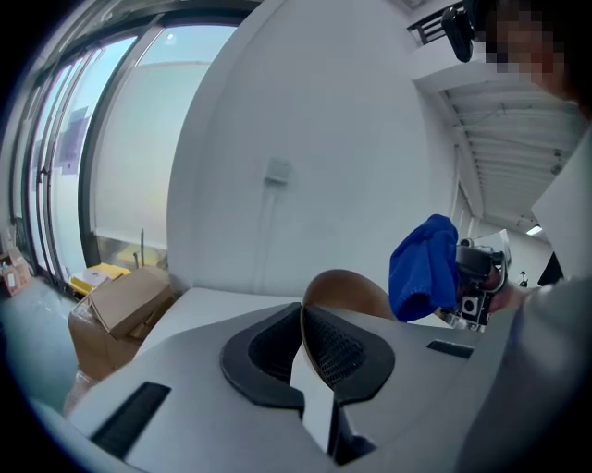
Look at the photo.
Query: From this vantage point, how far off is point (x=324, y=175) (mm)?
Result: roughly 562 millimeters
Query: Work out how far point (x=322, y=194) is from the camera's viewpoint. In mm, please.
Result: roughly 583 millimeters
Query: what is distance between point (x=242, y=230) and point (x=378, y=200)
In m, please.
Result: roughly 0.703 meters
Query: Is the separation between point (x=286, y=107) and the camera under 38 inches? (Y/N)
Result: Y
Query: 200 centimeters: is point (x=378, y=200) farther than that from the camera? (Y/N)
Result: N
